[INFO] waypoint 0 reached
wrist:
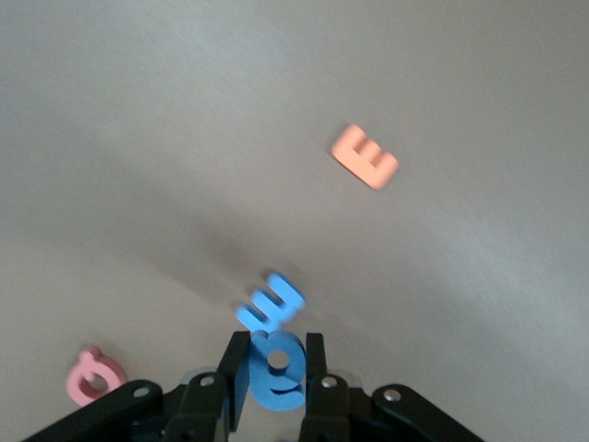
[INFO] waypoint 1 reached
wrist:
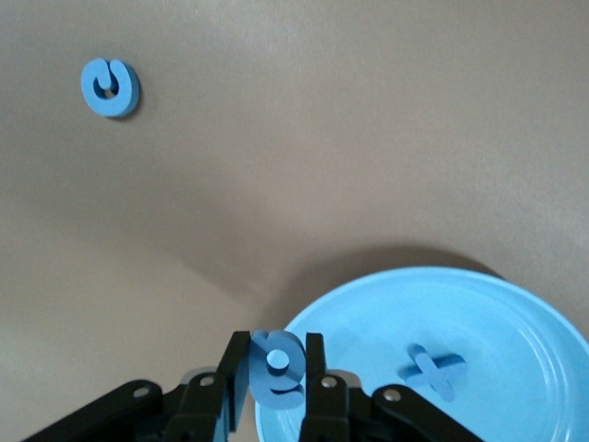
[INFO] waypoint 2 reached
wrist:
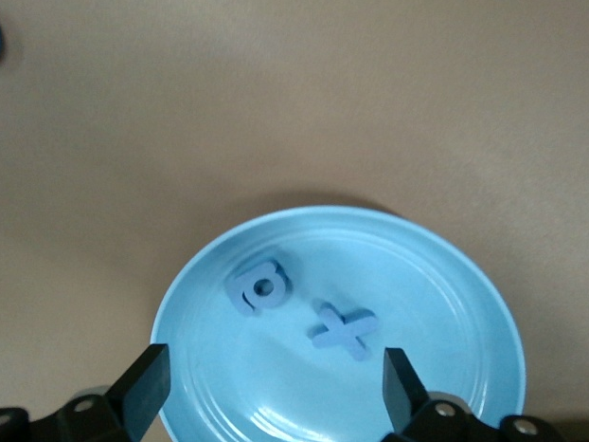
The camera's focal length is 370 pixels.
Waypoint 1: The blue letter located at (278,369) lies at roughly 14.6 centimetres from the camera.
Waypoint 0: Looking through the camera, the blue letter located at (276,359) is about 16.0 centimetres away.
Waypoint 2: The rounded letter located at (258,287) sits 20.5 centimetres from the camera.
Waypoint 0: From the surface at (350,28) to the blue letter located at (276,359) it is 17.3 centimetres.
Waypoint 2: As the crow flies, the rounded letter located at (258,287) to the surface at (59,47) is 16.6 centimetres.
